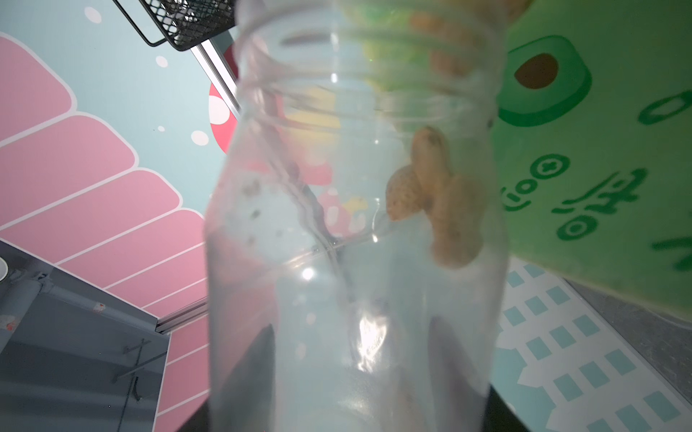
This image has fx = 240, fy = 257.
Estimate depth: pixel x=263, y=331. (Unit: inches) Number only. 9.1
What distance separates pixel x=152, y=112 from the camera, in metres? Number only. 0.389
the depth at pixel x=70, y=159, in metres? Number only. 0.399
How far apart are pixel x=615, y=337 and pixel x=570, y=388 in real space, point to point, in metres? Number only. 0.124
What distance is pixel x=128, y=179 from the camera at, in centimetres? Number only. 44.5
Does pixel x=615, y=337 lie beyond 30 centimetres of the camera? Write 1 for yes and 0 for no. 1
